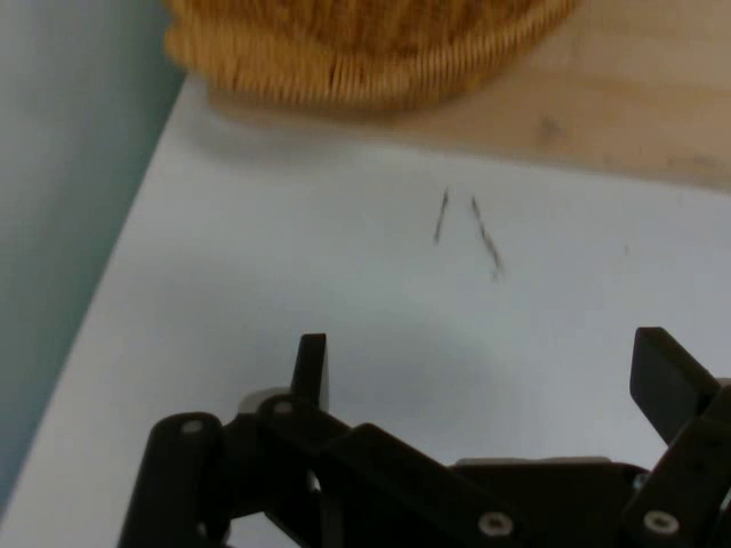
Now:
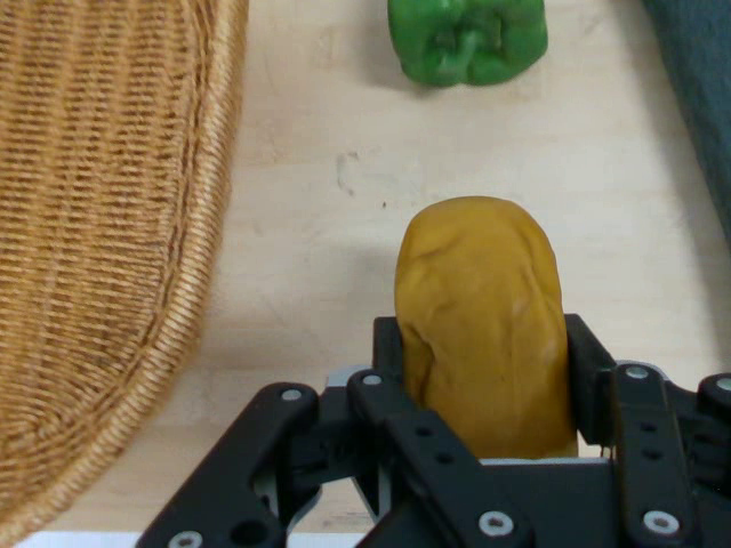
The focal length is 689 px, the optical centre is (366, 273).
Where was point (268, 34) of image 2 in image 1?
out of view
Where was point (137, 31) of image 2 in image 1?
out of view
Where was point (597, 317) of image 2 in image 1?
out of view
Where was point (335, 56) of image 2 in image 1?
out of view
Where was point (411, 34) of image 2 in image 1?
out of view
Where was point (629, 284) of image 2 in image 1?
out of view
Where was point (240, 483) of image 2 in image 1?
on the gripper
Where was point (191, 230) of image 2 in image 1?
out of view
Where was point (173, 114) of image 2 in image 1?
out of view
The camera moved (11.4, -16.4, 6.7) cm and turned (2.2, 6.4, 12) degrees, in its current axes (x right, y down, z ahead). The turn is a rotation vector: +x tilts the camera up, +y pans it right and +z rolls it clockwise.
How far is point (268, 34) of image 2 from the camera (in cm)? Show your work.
Same point in image 1: out of view, so can't triangulate
Depth by eye: about 34.9 cm
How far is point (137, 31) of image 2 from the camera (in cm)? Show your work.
Same point in image 1: out of view, so can't triangulate
Depth by eye: about 34.0 cm
